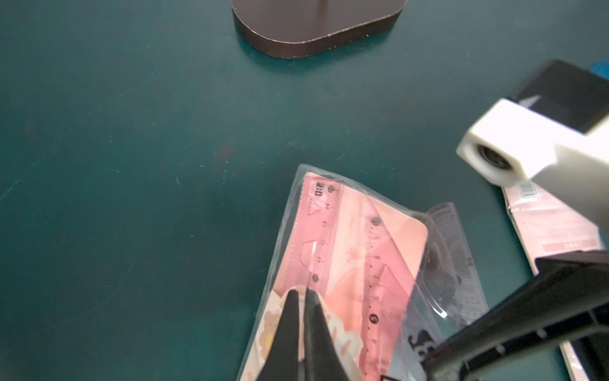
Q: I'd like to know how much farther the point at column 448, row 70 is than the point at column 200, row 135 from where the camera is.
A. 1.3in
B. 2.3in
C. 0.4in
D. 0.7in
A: B
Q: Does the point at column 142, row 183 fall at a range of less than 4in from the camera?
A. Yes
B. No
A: B
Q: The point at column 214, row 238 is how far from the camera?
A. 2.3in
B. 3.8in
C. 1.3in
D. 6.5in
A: D
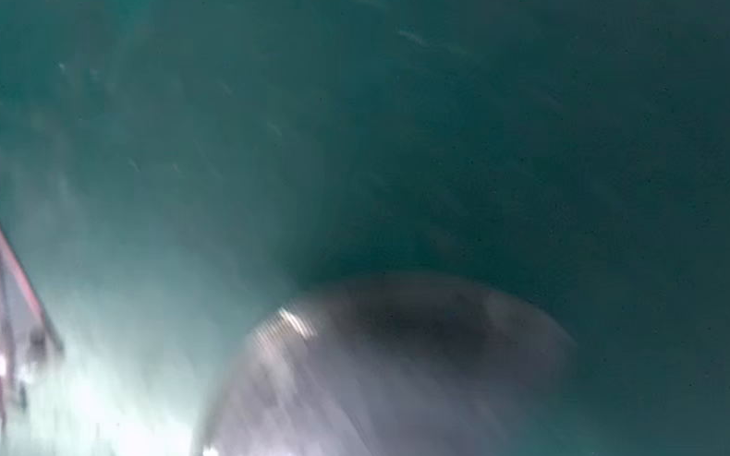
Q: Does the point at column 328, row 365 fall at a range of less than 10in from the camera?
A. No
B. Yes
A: B
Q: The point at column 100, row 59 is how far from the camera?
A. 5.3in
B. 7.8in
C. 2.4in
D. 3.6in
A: A
